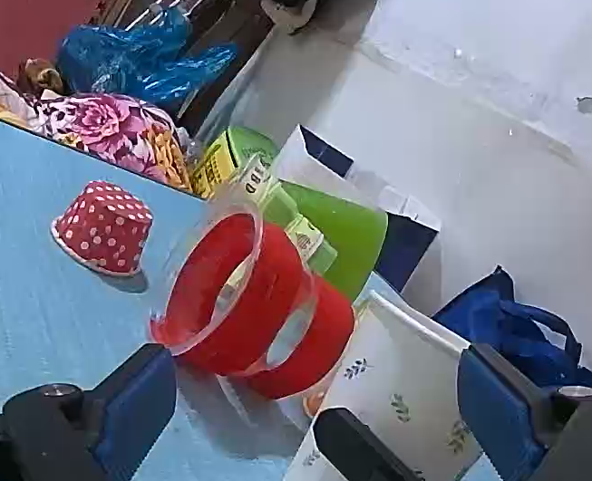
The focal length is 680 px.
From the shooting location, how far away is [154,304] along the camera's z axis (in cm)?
31.4

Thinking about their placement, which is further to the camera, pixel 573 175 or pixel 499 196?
pixel 499 196

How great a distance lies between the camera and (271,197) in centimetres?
36.3

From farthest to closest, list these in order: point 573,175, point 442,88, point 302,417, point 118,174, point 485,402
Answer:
1. point 442,88
2. point 573,175
3. point 118,174
4. point 302,417
5. point 485,402

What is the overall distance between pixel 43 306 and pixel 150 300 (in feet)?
0.222

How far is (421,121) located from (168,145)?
0.472 meters

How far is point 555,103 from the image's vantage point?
975 millimetres

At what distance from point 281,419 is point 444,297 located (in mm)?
779

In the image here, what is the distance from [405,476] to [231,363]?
9.5cm

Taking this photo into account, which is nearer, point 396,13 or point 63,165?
point 63,165

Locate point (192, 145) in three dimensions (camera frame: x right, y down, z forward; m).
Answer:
(-0.222, -0.202, 1.434)

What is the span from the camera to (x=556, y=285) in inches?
34.89

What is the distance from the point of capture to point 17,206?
1.034 ft

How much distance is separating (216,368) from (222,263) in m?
0.054

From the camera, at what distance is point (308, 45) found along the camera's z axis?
152.1 centimetres

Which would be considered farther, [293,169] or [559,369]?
[293,169]

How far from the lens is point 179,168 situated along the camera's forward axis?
1277 mm

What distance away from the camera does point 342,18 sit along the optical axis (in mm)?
1456

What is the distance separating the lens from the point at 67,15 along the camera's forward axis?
250.0cm

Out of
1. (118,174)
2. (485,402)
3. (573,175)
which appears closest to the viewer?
(485,402)

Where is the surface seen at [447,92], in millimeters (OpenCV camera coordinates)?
(266, -259, 1157)

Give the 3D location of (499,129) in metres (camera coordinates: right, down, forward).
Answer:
(0.325, -0.176, 1.044)

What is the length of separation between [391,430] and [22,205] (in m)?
0.213
